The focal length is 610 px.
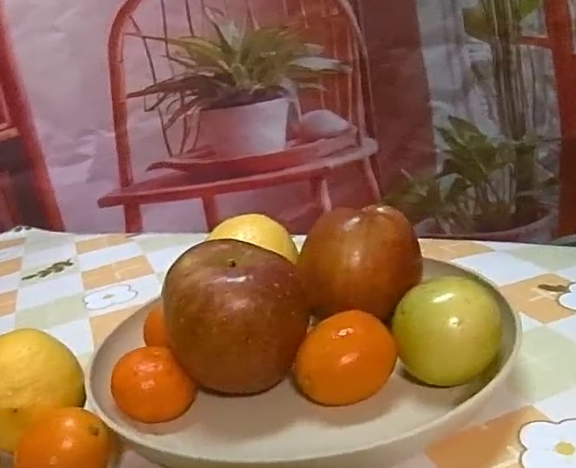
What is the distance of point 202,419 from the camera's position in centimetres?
25.2

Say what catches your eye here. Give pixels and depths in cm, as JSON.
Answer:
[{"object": "printed backdrop", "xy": [244, 11], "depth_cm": 92.1}, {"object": "beige bowl", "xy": [409, 447], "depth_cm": 19.2}, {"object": "large lemon", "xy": [24, 382], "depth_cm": 22.7}, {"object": "tangerine", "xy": [63, 456], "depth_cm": 20.3}]

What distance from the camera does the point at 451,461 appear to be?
21.2 centimetres

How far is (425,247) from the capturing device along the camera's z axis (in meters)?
0.440

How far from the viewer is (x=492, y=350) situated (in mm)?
240

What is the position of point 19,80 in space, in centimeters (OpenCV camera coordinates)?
(-38.7, -24.7, 84.3)

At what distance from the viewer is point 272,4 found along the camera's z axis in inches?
36.68

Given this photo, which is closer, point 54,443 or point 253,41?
point 54,443

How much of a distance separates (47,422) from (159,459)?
0.047 meters

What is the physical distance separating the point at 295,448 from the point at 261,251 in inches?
3.30

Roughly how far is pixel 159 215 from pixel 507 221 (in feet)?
2.149

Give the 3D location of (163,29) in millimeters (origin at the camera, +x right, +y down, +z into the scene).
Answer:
(-178, -319, 893)

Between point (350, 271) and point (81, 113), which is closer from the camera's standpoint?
point (350, 271)

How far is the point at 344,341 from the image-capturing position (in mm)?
242

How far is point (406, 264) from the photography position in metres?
0.302

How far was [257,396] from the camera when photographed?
0.263 metres

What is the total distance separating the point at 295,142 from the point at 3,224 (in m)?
0.478
